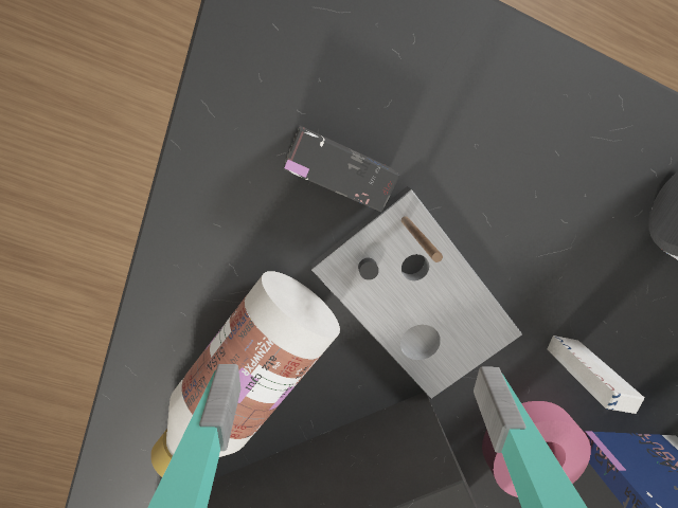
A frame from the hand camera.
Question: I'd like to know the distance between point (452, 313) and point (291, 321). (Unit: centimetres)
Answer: ~10.2 cm

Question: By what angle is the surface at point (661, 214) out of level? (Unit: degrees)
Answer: ~90 degrees

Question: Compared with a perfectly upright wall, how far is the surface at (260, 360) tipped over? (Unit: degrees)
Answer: ~78 degrees

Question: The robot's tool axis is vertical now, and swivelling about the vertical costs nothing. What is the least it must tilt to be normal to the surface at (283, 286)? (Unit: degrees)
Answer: ~90 degrees

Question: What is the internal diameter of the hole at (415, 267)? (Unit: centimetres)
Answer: ~1.6 cm

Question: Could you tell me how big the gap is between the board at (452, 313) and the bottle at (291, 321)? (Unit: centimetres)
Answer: ~0.8 cm

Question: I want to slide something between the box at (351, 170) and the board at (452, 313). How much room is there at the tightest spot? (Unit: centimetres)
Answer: ~0.5 cm

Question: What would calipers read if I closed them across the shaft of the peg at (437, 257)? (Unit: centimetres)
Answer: ~0.4 cm

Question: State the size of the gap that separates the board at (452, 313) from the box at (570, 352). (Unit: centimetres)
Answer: ~2.6 cm

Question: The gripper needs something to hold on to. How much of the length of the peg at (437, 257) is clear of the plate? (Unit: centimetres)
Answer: ~5.9 cm

